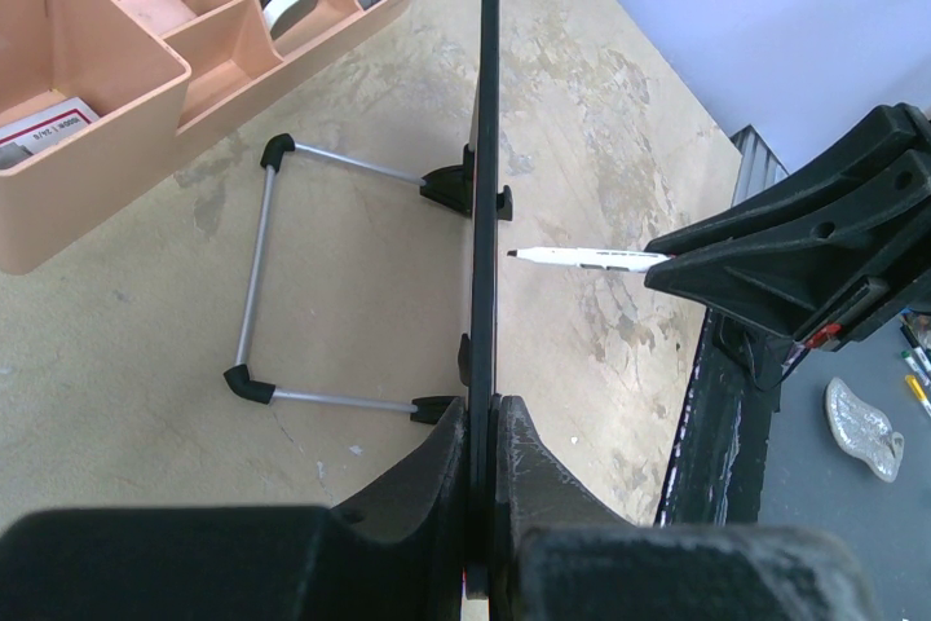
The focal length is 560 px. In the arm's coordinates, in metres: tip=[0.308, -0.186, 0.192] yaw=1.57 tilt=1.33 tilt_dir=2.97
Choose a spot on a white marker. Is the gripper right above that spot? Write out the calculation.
White marker: pixel (632, 264)
Spot straight below the gripper: (301, 490)
Gap right in the image ≈ 0.107 m
Gap up in the image ≈ 0.102 m
Image right, in the arm's axes = (cos(yaw), sin(yaw)) = (cos(1.57), sin(1.57)) = (0.001, 1.000)
Image up, in the arm's axes = (-sin(yaw), cos(yaw)) = (-1.000, 0.001)
Move = gap right × image right + gap up × image up = 0.107 × (0.001, 1.000) + 0.102 × (-1.000, 0.001) = (-0.102, 0.107) m
New position = tip + move = (0.308, -0.186) + (-0.102, 0.107) = (0.206, -0.079) m
Length of the move = √((-0.102)² + 0.107²) = 0.148 m
Lined up (within 0.02 m)? 0.148 ≥ 0.02, so no
